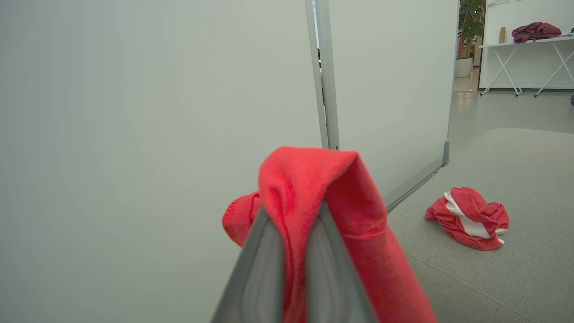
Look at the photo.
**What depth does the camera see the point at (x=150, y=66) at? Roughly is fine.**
Estimated at 41 centimetres.

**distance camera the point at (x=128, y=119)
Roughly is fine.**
About 41 centimetres from the camera.

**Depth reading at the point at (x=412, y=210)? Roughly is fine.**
Somewhere near 63 centimetres.

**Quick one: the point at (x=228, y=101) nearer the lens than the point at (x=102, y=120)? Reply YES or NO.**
NO

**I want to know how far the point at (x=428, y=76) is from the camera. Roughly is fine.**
107 centimetres or so.

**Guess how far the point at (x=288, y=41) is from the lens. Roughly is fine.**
I'd estimate 58 centimetres.

